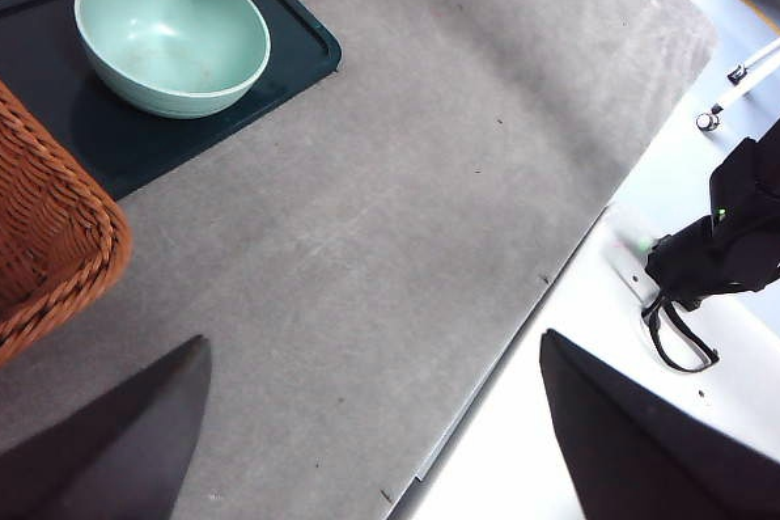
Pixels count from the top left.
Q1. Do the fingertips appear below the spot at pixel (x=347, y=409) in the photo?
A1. no

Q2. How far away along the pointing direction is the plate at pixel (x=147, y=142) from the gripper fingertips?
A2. 28.4 centimeters

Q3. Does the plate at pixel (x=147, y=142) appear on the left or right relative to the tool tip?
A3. left

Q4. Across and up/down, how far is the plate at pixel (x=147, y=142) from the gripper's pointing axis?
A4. 15.5 centimeters to the left / 2.8 centimeters down

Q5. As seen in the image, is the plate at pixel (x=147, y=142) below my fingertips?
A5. no

